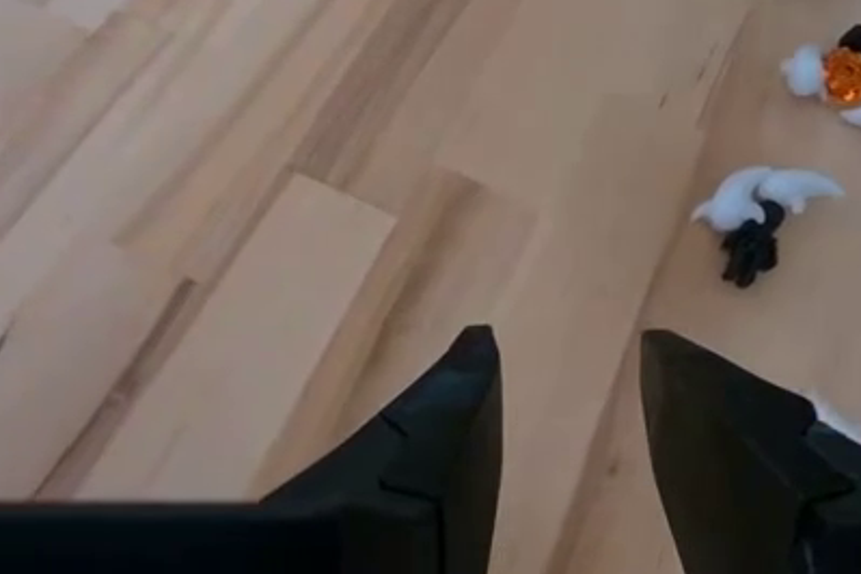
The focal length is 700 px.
<question>What is the projected distance from the fingertips to the white ghost at pixel (788,186) along the approach direction?</question>
<answer>about 6.5 inches</answer>
<question>Relative to the hand, does the white ghost at pixel (788,186) fall on the left or right?</question>
<answer>right</answer>
